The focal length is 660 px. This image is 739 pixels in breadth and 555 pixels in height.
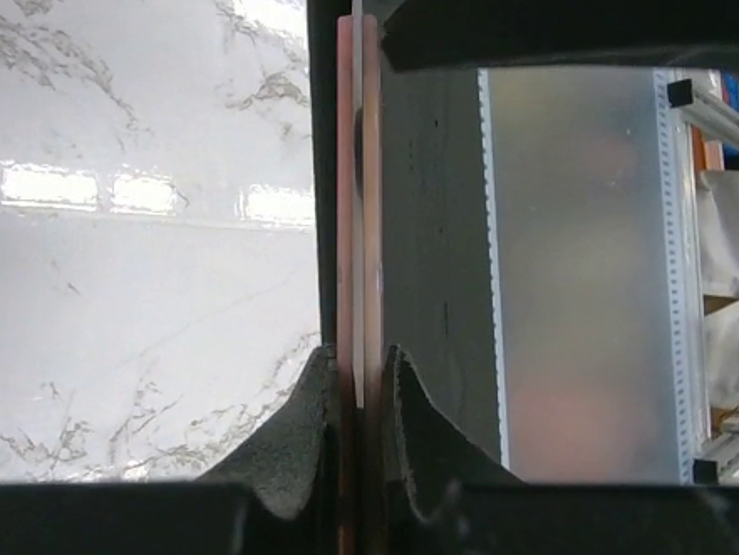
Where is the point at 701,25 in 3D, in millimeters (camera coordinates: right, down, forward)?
(58, -44, 114)

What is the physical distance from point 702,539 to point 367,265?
101 millimetres

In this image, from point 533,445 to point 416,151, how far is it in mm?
231

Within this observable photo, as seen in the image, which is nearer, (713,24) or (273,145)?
(713,24)

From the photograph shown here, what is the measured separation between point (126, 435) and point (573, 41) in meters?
0.22

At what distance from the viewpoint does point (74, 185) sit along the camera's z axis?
248mm

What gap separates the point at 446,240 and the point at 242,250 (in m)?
0.15

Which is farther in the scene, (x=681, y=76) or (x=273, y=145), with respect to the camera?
(x=681, y=76)

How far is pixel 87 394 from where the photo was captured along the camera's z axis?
0.807ft

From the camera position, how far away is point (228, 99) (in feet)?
0.99

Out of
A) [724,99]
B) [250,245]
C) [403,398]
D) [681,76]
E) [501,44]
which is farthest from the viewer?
[724,99]

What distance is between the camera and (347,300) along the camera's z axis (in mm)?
131

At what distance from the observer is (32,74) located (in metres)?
0.24

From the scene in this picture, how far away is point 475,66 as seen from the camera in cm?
13.8

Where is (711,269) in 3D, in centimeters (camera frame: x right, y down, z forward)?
(51.4, -1.2, 97.9)

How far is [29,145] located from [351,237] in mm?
161

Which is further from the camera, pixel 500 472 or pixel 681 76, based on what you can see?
pixel 681 76

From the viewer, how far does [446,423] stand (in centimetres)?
10.0

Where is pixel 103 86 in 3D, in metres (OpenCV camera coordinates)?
(-0.105, -0.075, 0.259)

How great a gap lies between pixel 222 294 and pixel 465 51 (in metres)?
0.19

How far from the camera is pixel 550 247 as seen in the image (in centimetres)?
51.1

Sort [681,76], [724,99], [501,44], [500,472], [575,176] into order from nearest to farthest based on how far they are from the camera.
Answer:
[500,472] → [501,44] → [575,176] → [681,76] → [724,99]

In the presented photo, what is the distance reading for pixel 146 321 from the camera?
10.45 inches
